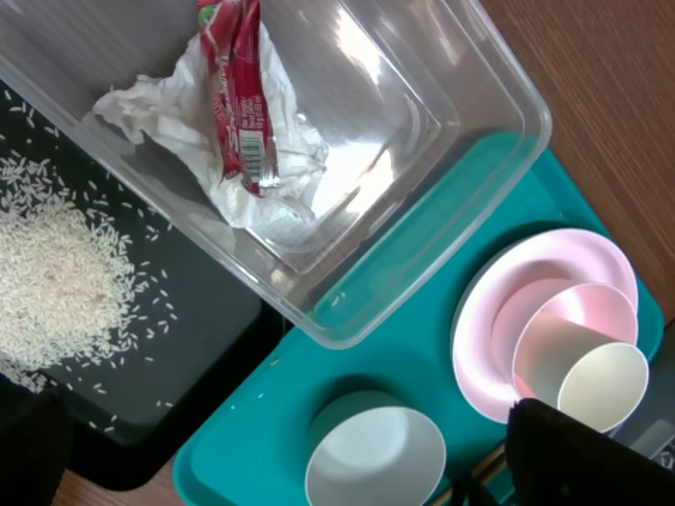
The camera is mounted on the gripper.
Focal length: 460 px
**Question:** What distance along the pointing axis separates the jaws from the black tray at pixel x=213, y=350? A rough figure will do.
**Answer:** 0.22 m

**Question:** What distance along the pointing axis separates the jaws from the red wrapper at pixel x=248, y=110? A rough figure will do.
**Answer:** 0.22 m

**Question:** Along the tool's up/down axis, how far is the red wrapper at pixel x=248, y=110 from the gripper's pointing line? A rough figure will do.
**Answer:** 0.03 m up

**Question:** Quick one: lateral offset from the jaws to the black tray at pixel x=213, y=350? A rough figure will do.
**Answer:** 0.06 m to the left

**Question:** sideways move needed to align with the red wrapper at pixel x=248, y=110? A rough figure will do.
**Answer:** 0.03 m to the left

